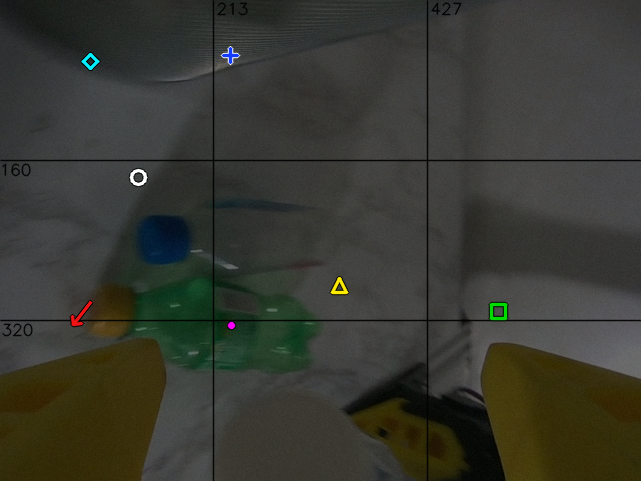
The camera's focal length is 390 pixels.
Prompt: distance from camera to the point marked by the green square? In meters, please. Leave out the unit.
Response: 0.738

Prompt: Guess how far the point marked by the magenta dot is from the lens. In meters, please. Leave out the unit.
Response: 0.249

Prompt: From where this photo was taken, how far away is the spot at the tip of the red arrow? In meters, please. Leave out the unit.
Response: 0.231

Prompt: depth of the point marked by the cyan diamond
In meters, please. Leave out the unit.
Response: 0.217

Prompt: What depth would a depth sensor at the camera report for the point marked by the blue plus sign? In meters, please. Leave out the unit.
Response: 0.196

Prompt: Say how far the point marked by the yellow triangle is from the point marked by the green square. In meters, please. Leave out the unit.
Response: 0.448

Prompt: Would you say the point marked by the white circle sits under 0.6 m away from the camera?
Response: Yep.

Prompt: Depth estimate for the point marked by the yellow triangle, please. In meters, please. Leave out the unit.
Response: 0.433

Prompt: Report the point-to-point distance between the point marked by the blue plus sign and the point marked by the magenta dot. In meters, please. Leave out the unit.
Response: 0.157

